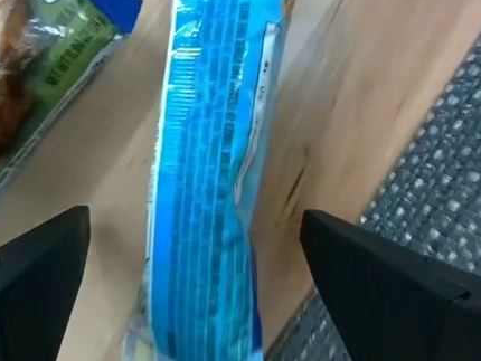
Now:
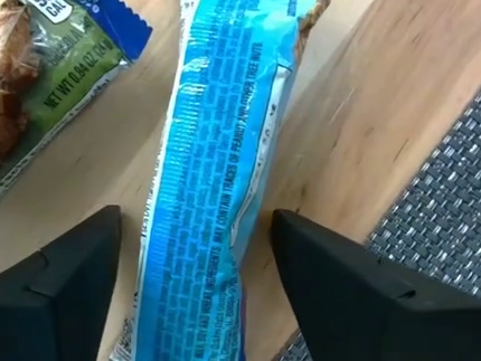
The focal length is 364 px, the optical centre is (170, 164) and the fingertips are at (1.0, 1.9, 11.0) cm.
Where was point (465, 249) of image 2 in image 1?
[477, 197]
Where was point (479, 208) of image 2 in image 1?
out of view
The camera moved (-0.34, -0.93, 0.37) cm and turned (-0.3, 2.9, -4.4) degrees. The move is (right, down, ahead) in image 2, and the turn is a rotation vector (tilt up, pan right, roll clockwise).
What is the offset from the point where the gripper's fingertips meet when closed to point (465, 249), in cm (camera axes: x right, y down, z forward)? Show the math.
Match in image 1: (477, 197)
Lens distortion: small
Without the rotation = (477, 197) rotated by (0.3, -2.9, 4.4) degrees = (443, 216)
Parallax in y = 216 − 249 = -33 px
Pixels from centre = 216 − 164 = 52 px
Depth = (focal length × move down − pixels from centre × move ahead) / parallax = (364 × (-0.93) − 52 × 0.37) / (-33) = (-338.52 − 19.24) / (-33) = -357.76 / (-33) = 10.8 cm
Right of the camera ≈ 8.9 cm
Down from the camera ≈ 2.6 cm
Offset = (right, down, depth) − fingertips = (8.9, 2.6, 10.8) − (1.0, 1.9, 11.0) = (7.9, 0.7, -0.2) cm
Would the fingertips close on that exact spot? no
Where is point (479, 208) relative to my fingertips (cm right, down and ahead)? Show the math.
Match in image 1: out of view, so can't triangulate
Depth by eye ≈ 10.5 cm
Right of the camera ≈ 9.1 cm
Down from the camera ≈ 1.3 cm
Offset = (right, down, depth) − fingertips = (9.1, 1.3, 10.5) − (1.0, 1.9, 11.0) = (8.1, -0.6, -0.5) cm
Would the fingertips close on that exact spot? no
